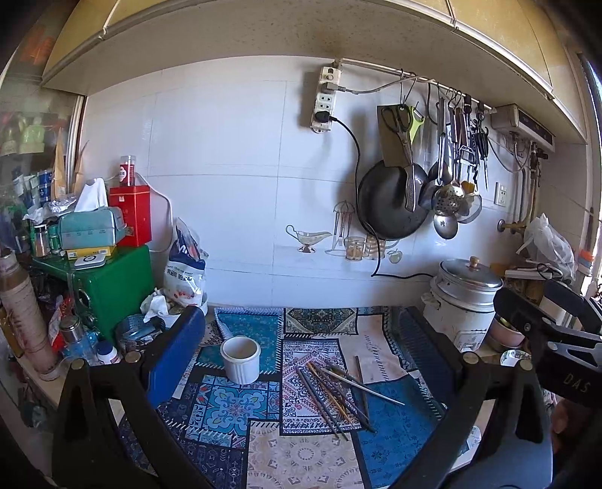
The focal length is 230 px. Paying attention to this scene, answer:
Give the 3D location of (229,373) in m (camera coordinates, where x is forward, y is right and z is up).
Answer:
(0.454, -0.166, -0.302)

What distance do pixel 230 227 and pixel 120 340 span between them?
0.457 metres

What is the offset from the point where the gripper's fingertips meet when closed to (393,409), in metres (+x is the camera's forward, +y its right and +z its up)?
(0.267, 0.212, -0.351)

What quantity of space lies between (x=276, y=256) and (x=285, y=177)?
233mm

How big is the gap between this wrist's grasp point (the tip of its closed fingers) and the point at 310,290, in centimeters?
59.8

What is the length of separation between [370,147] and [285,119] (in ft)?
0.825

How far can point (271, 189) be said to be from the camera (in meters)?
0.631

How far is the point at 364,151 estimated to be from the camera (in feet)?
1.972

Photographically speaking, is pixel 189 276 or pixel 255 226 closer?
pixel 189 276

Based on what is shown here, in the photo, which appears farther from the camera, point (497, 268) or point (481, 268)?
point (497, 268)

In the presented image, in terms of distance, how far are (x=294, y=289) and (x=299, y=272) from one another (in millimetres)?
60

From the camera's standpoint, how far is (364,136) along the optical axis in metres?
0.589

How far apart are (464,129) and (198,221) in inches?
32.95

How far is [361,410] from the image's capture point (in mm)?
403

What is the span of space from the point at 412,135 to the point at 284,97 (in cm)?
36.8

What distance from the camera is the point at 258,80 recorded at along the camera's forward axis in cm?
54.0

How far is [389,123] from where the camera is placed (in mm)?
516

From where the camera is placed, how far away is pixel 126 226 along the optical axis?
55.5 centimetres

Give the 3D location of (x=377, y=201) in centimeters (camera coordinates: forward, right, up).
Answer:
(56.6, 19.5, 10.5)

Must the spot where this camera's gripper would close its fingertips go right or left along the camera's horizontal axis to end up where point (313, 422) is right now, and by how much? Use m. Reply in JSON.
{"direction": "right", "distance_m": 0.026}

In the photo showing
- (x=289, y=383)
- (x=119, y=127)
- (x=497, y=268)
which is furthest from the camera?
(x=497, y=268)

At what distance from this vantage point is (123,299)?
0.486 meters

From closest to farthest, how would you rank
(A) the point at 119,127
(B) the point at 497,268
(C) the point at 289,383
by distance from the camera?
1. (C) the point at 289,383
2. (A) the point at 119,127
3. (B) the point at 497,268

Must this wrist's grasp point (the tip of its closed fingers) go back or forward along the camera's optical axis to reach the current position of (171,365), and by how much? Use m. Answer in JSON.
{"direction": "back", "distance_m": 0.058}

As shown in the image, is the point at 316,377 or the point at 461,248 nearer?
the point at 316,377

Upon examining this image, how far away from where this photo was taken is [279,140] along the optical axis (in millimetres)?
594

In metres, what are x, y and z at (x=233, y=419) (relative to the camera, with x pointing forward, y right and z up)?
(0.360, -0.141, -0.367)
